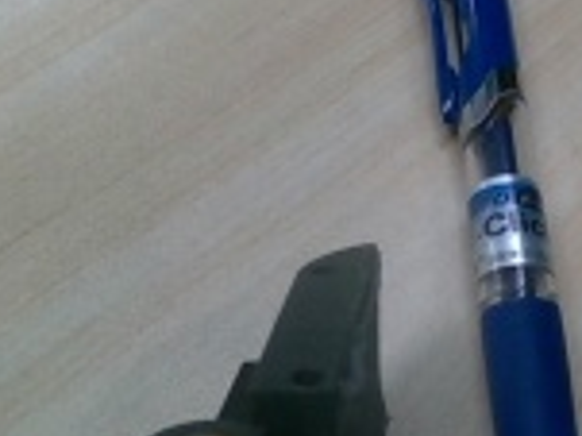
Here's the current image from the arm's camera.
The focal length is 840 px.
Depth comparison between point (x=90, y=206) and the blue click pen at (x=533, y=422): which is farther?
point (x=90, y=206)

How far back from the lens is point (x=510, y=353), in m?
Point (x=510, y=353) sits about 0.113m away.

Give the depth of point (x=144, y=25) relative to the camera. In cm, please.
Its depth is about 15.7cm.

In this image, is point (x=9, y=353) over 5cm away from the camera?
Yes

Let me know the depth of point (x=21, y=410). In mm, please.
The camera is 121mm from point (x=21, y=410).

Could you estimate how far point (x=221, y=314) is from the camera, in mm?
About 127mm from the camera.

